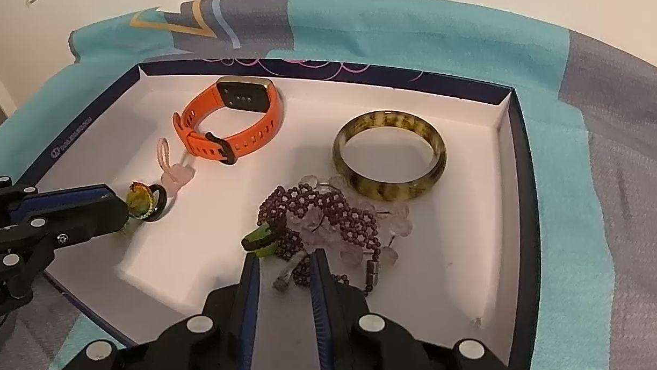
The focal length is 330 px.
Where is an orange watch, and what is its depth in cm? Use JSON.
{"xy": [252, 94], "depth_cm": 21.2}
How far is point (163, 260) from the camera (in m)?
0.16
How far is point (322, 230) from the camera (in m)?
0.14
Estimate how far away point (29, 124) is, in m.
0.33
